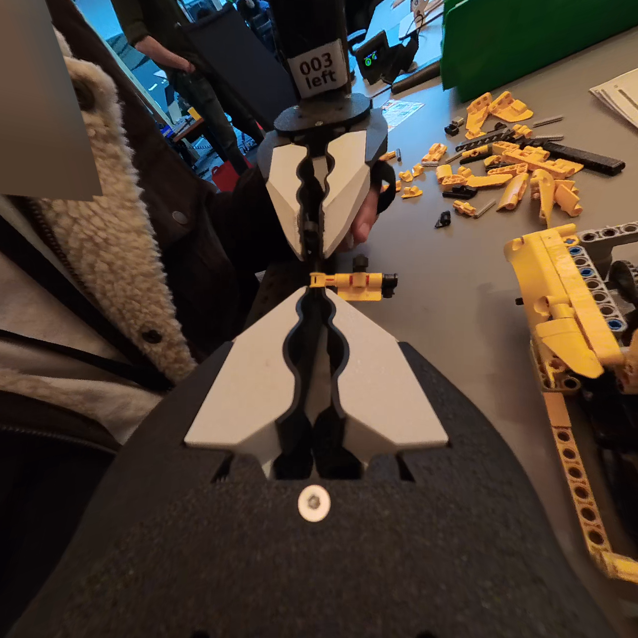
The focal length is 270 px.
<question>The small dark screen at 372,56 is less than 290 millimetres from camera, true? Return a boolean.</question>
<answer>False</answer>
<question>How much extra distance from the camera does the green board at 538,41 have compared with the spot at pixel 464,236? A rough figure will do. Say it as you would aloud.</question>
<answer>Sixty-six millimetres</answer>
<question>Which one's nearer, the spot at pixel 615,567 or the spot at pixel 102,217?</question>
<answer>The spot at pixel 615,567</answer>
<question>Are the camera and the spot at pixel 444,346 less than 400 millimetres apart? Return a boolean.</question>
<answer>True</answer>
